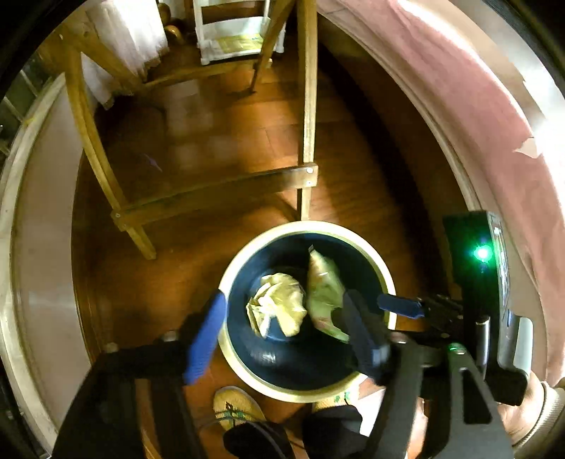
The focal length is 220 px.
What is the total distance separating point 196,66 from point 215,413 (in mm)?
1174

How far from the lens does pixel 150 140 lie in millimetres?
549

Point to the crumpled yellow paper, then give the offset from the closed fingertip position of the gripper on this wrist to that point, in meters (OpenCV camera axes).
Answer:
(279,307), offset (-0.003, 0.082, 0.228)

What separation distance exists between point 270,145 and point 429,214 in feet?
1.721

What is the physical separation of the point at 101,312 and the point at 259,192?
20.78 inches

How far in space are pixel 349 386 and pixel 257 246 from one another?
0.214 m

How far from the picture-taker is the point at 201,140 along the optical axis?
56.5cm

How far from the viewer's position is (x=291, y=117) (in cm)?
61.8

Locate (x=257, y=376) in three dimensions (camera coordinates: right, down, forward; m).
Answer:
(-0.030, 0.174, 0.234)

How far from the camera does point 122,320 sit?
418 mm

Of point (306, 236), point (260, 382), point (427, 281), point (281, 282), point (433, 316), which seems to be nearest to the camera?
point (433, 316)

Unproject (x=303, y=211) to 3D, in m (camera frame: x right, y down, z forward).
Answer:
(0.048, -0.060, 0.478)

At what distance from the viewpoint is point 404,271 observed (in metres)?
0.537

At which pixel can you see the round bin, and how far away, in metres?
(382, 271), 0.270 metres

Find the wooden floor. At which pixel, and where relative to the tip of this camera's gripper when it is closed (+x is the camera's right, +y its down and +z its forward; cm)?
(357,183), offset (21.5, -19.1, 45.0)

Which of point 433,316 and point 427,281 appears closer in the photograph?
point 433,316

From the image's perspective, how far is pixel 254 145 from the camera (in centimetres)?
57.8

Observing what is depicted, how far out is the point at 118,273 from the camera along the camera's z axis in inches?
17.42

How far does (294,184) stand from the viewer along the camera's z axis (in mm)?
402

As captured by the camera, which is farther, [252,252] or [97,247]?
[97,247]
